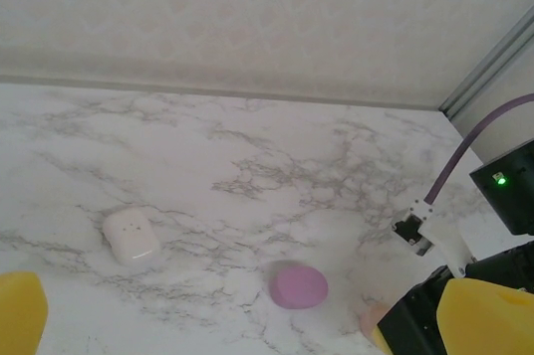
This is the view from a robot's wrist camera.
Prompt: Can you estimate how far the white case at (131, 235) is from the table at (220, 137)?
Response: 21.0cm

Prompt: Compared to 8cm, is the white case at (131, 235) wider?
Response: no

Prompt: Which one is farther, camera-wise: the white case at (131, 235) or the green light at (499, 177)?
Response: the white case

Prompt: What's the range from the camera to the table at (220, 137)?
Response: 53.6cm

